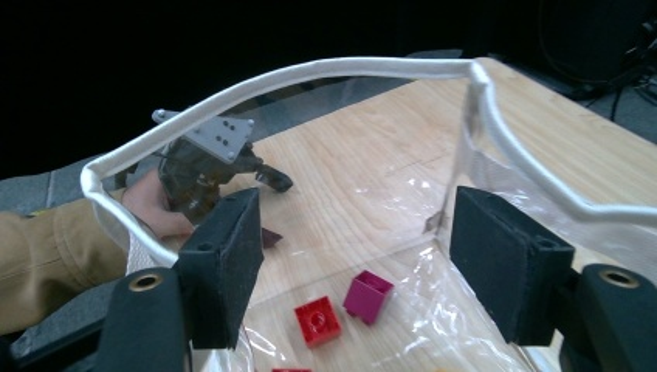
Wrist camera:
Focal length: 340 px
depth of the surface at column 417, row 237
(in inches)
13.8 in.
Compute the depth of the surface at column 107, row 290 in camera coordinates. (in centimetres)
108.3 cm.
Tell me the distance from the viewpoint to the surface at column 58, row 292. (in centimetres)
32.9 cm.
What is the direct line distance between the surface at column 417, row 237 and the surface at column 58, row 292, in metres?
0.363 m.
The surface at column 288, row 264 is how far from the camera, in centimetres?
34.4 cm.
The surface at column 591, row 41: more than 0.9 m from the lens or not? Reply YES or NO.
YES.
